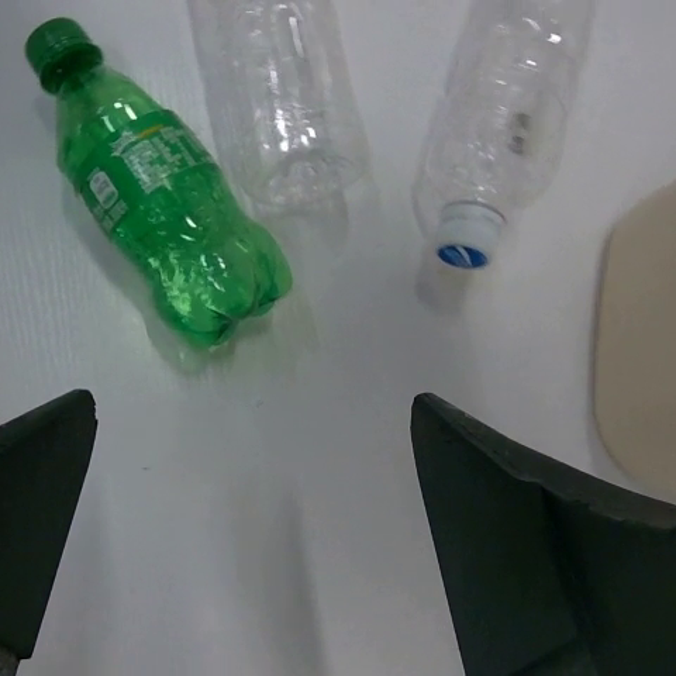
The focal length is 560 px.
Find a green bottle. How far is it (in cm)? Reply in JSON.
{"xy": [157, 193], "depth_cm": 22.2}
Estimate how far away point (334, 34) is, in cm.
31.8
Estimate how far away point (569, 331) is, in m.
0.315
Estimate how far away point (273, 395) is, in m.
0.274
